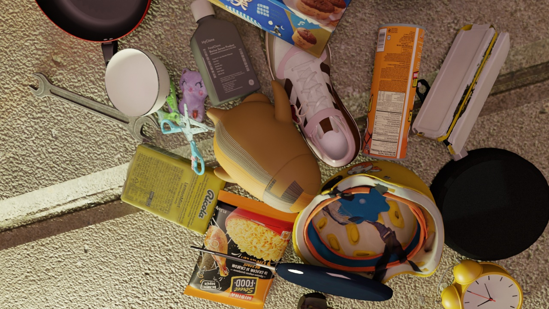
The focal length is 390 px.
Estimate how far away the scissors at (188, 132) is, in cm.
68.3
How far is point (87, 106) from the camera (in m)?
0.729
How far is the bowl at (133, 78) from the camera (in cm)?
67.7
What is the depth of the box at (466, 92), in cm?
65.1
